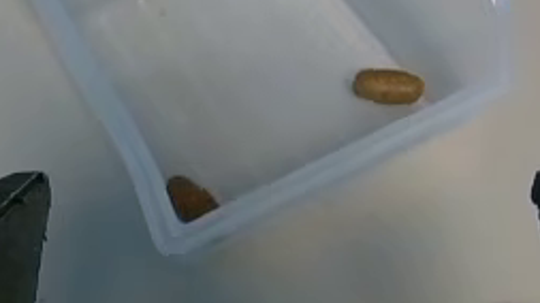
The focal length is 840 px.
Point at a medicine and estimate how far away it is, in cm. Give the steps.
Location: (376, 84)
Opposite edges: (353, 86), (423, 86)
Apparent size = 423 - 353 = 70 px
True size ≈ 2.1 cm
Depth = focal length · true size / apparent size = 840 · 2.1 / 70 = 25.2 cm
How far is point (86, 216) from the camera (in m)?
0.232
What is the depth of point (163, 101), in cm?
25.1
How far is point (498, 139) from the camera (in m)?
0.245
